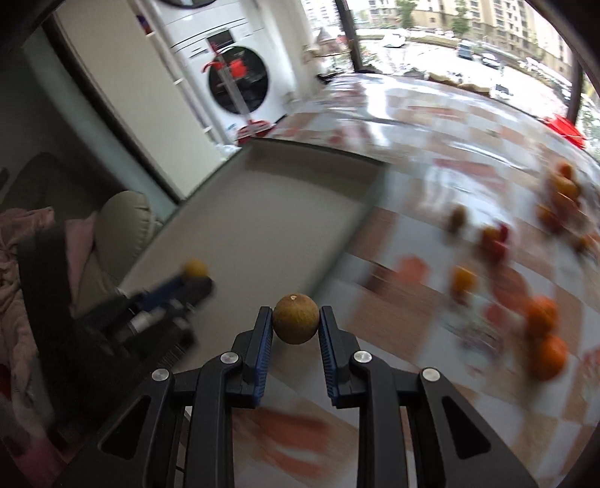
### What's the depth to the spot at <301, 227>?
23.2 centimetres

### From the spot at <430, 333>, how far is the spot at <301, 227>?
15.6 centimetres

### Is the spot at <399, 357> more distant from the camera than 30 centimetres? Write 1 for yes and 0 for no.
0

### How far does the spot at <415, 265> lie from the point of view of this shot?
17.9 centimetres

